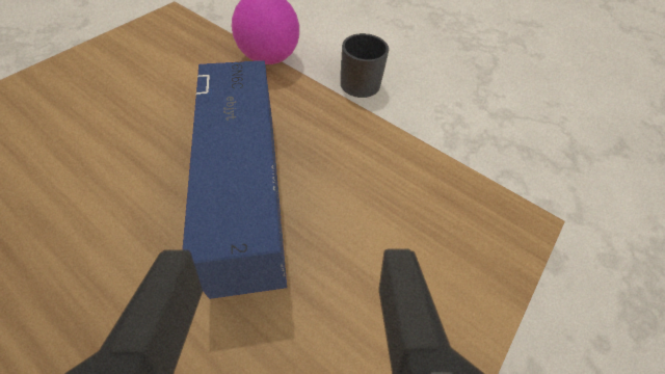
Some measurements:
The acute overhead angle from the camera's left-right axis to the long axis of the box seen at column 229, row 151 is 81 deg.
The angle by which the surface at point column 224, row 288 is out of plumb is 0 deg.
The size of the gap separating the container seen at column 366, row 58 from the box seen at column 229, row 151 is 66mm.
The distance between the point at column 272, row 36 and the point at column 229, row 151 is 130mm.
